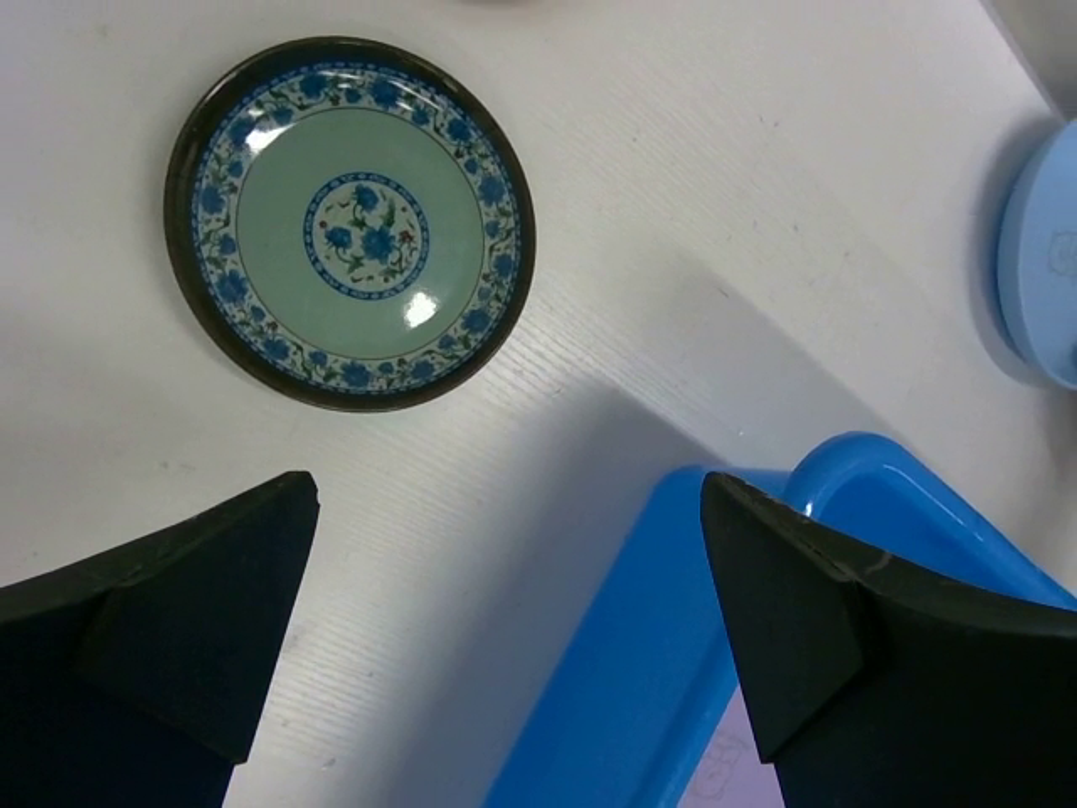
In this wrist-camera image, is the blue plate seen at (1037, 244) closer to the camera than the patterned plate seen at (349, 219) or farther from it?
Farther.
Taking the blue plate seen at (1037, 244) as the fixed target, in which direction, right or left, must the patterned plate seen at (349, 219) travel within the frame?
Right.
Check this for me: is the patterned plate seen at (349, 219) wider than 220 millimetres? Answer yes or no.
No.
